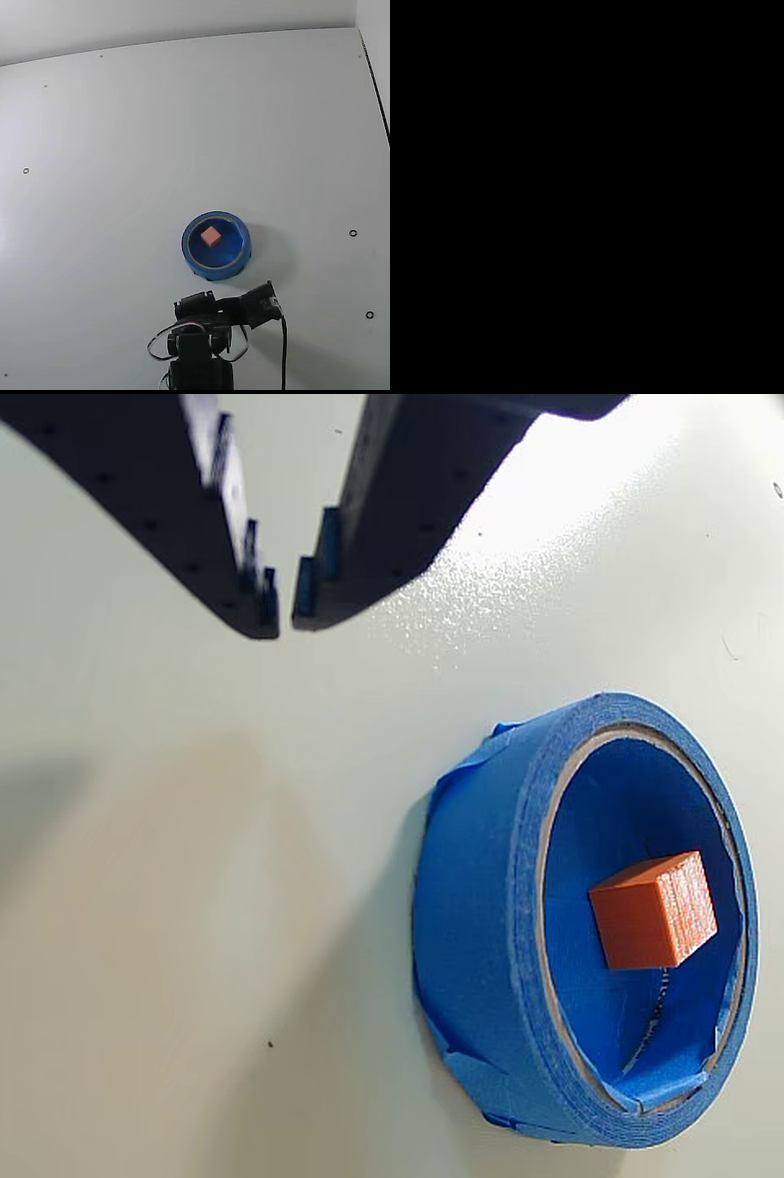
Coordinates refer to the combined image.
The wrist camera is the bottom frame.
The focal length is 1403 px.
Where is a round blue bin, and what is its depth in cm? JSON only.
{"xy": [508, 933], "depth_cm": 15.8}
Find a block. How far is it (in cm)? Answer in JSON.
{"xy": [653, 912], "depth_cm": 17.9}
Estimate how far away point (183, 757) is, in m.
0.15
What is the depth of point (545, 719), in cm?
17.2
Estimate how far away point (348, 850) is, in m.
0.16
